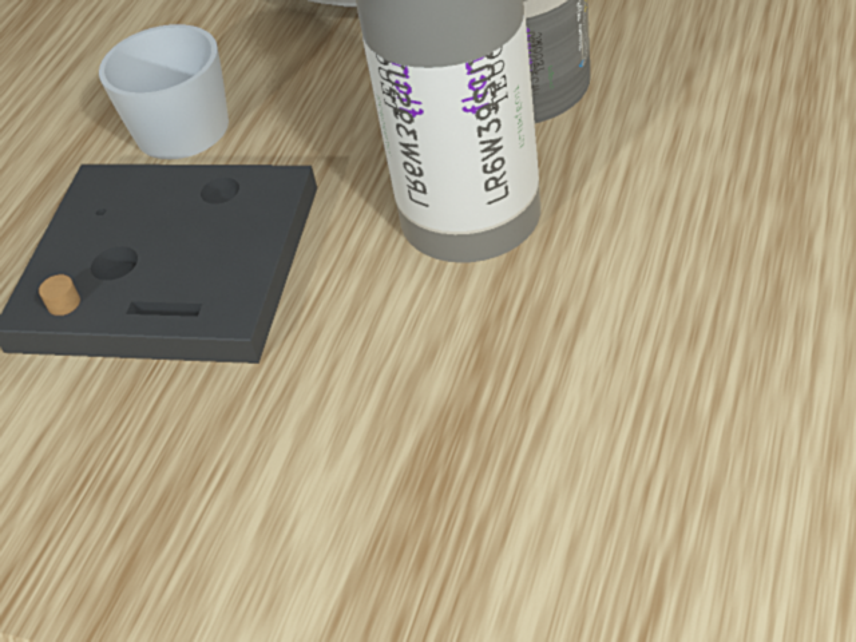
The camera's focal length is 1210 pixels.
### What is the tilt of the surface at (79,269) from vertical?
90 degrees.

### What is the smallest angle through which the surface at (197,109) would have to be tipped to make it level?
83 degrees.

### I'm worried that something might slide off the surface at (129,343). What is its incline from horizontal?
89 degrees.

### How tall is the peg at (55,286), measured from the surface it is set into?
1 centimetre.

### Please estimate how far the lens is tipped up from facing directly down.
43 degrees.

